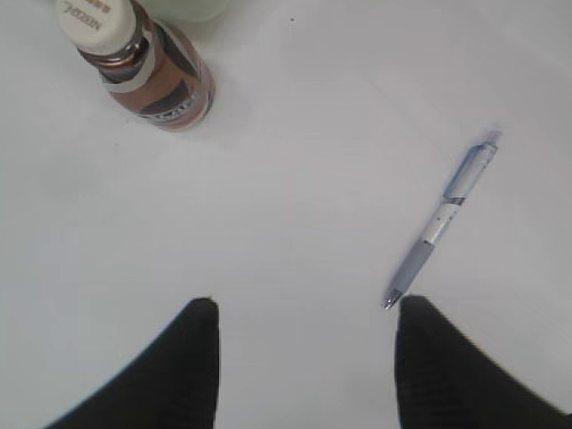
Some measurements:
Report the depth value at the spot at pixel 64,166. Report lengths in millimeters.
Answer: 413 millimeters.
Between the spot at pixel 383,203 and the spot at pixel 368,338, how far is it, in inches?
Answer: 3.8 inches
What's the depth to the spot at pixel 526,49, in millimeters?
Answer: About 399 millimeters.
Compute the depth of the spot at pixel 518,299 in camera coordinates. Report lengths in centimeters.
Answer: Around 39.8 centimeters.
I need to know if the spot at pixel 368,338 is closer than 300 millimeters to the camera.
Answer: No.
